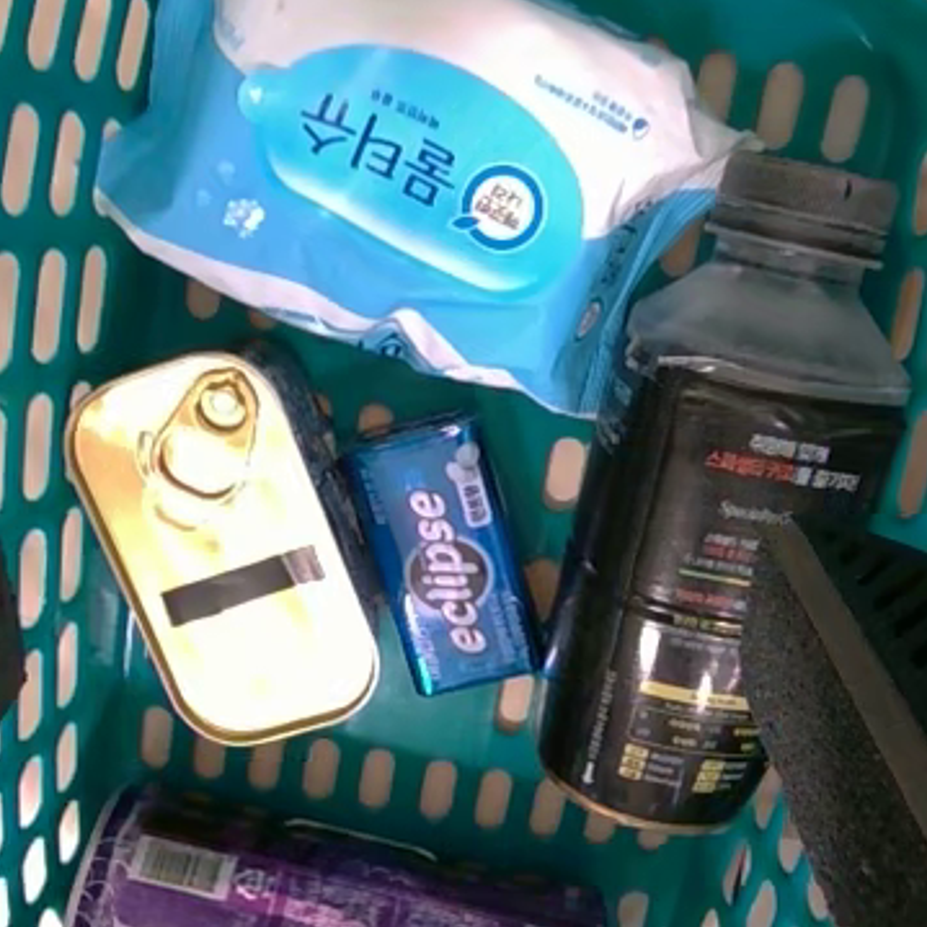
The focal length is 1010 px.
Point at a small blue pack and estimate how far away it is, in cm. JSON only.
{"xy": [432, 512], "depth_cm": 27.2}
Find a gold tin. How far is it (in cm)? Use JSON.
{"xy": [184, 458], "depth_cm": 24.6}
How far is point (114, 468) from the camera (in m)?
0.247
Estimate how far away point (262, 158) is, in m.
0.227
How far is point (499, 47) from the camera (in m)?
0.221
